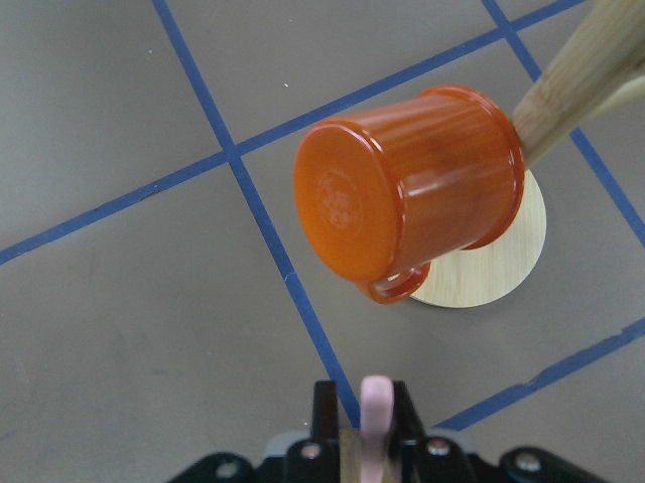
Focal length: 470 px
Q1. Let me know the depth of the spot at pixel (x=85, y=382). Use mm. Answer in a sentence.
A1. It's roughly 317 mm from the lens.

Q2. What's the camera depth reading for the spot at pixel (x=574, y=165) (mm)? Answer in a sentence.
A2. The depth is 340 mm.

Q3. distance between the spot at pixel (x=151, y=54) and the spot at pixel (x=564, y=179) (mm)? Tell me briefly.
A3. roughly 327 mm

